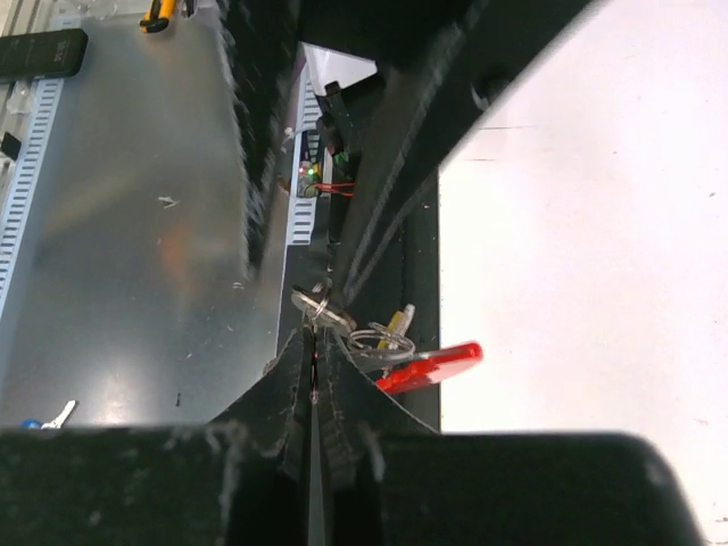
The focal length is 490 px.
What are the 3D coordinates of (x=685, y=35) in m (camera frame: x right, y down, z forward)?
(0.364, -0.270, 0.593)

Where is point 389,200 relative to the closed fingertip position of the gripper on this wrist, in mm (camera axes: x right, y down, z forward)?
(22, -39, -15)

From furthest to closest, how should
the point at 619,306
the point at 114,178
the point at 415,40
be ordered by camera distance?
the point at 114,178
the point at 619,306
the point at 415,40

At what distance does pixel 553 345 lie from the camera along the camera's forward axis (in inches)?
19.28

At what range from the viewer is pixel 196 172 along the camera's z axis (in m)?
0.577

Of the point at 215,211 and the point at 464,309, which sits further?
the point at 215,211

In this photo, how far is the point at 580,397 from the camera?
0.473m

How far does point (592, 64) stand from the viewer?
58.8 centimetres

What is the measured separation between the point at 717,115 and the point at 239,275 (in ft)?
1.775

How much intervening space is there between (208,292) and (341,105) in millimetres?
244

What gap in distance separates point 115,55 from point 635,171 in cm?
66.3

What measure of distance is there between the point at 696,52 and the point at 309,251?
19.22 inches

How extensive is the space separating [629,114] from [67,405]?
688mm

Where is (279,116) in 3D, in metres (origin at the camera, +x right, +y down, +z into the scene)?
(-0.021, -0.038, 0.118)

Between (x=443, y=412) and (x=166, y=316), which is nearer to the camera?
(x=443, y=412)

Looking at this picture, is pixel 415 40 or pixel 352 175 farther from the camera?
pixel 352 175

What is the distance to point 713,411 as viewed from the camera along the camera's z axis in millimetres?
464

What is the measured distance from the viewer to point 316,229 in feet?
1.777

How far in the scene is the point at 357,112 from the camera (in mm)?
488

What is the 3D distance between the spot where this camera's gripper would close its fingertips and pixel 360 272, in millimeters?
24

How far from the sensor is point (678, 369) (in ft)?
1.564

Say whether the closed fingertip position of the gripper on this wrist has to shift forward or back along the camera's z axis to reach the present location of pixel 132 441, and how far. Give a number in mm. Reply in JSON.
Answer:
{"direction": "back", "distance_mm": 117}

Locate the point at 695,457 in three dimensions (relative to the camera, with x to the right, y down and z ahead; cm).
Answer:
(28.8, 16.2, 45.3)

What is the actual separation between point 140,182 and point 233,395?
28.8cm

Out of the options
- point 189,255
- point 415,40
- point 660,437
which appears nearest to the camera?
point 415,40

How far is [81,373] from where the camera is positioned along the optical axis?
50.8 centimetres

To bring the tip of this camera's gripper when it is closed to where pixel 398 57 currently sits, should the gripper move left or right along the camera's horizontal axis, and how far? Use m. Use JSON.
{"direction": "right", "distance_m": 0.024}
